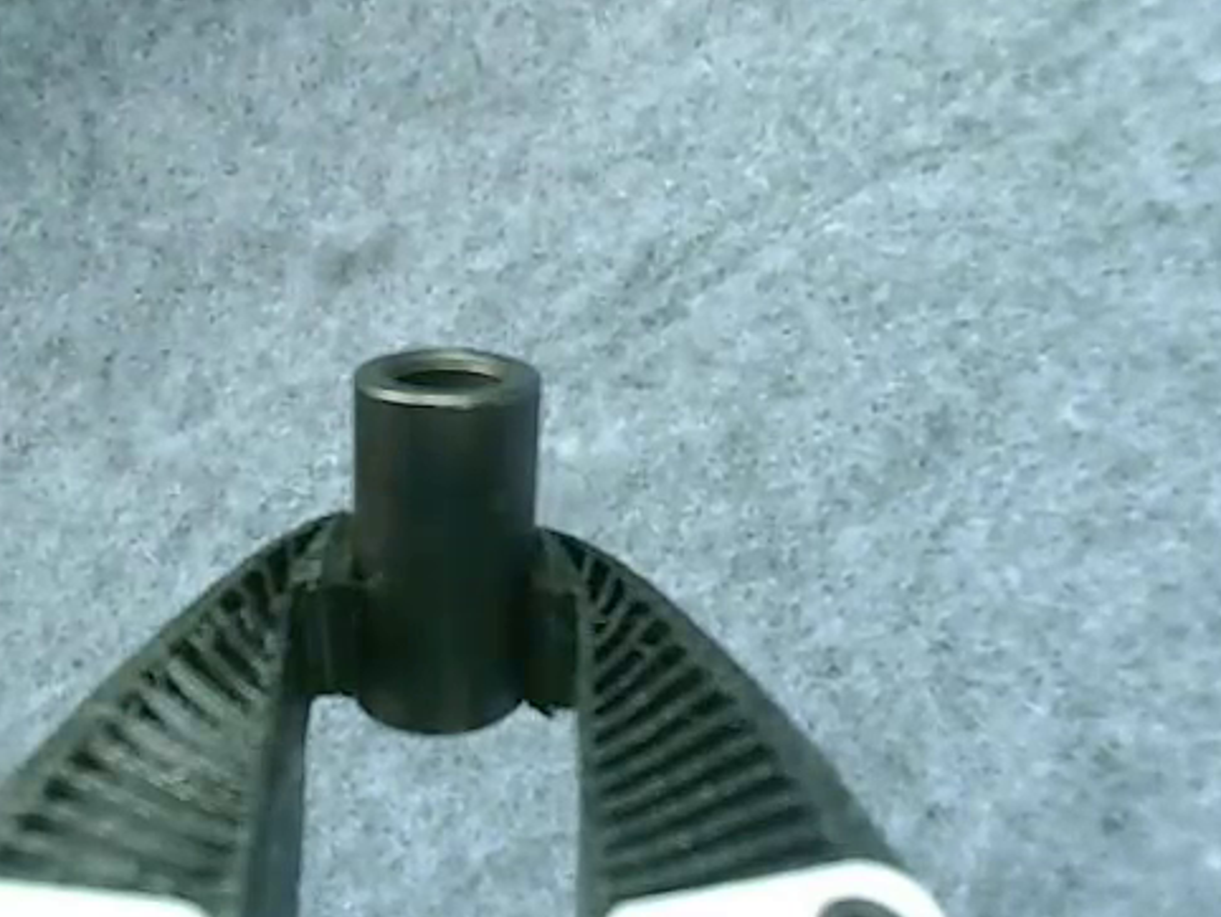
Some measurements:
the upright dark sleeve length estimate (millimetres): 37
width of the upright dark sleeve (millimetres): 18
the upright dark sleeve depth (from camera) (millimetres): 104
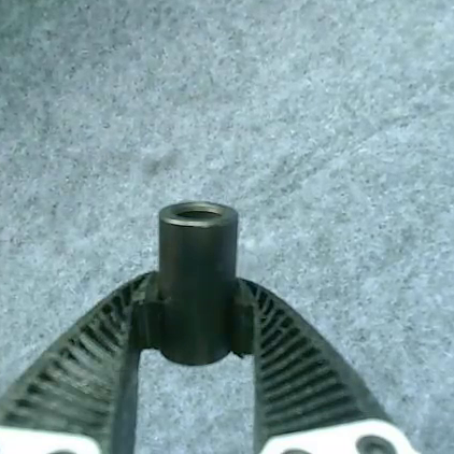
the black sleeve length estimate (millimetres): 40
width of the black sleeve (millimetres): 19
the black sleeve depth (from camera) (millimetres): 111
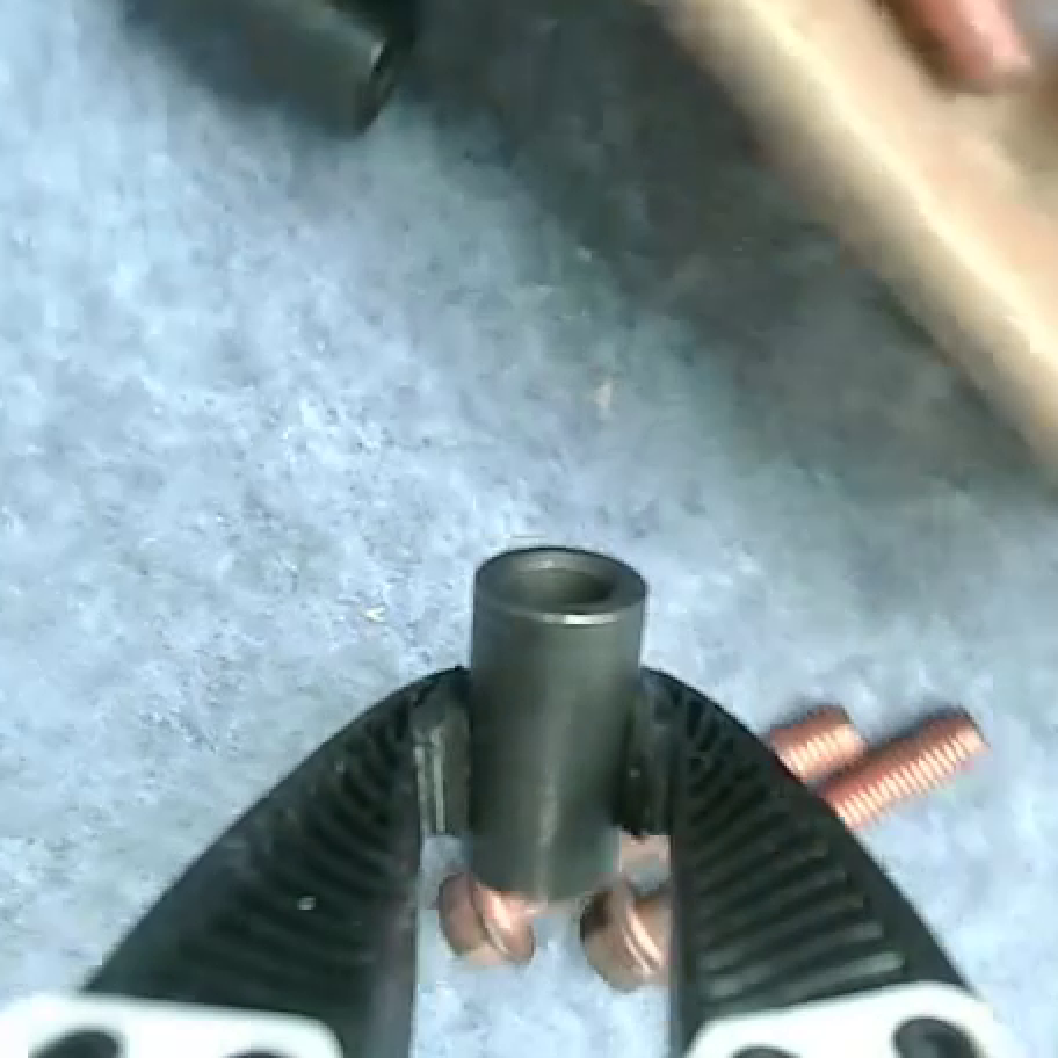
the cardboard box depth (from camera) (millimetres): 93
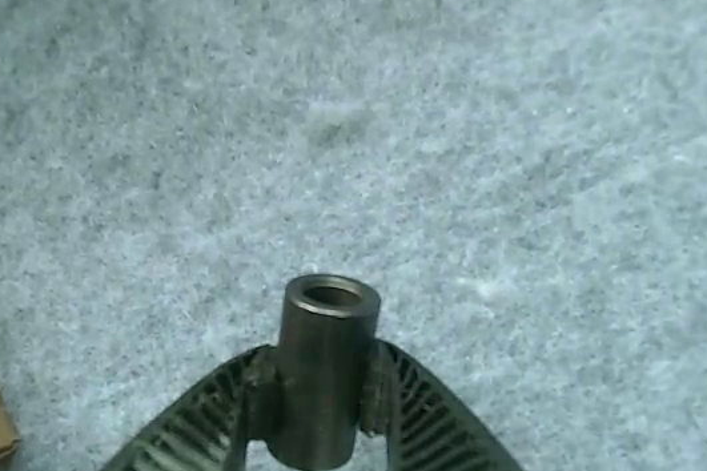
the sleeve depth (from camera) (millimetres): 102
